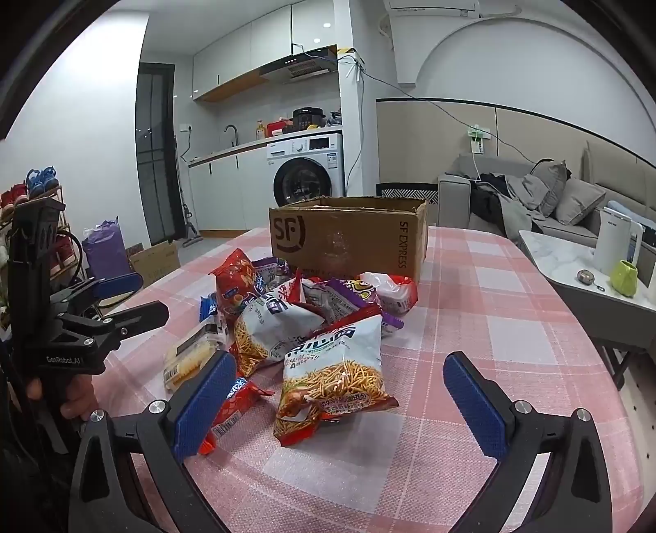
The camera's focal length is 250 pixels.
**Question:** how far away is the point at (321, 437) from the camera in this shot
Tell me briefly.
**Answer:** The depth at the point at (321, 437) is 0.14 m.

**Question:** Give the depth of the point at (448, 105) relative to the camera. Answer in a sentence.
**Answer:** The z-distance from the camera to the point at (448, 105) is 1.61 m.

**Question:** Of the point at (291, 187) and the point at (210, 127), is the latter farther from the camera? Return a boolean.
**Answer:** true

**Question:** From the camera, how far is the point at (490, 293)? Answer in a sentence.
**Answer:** The z-distance from the camera to the point at (490, 293) is 0.29 m.

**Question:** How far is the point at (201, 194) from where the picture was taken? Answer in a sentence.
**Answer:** The estimated depth of the point at (201, 194) from the camera is 2.42 m.

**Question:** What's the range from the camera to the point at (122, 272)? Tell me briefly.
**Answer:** The point at (122, 272) sits 1.02 m from the camera.

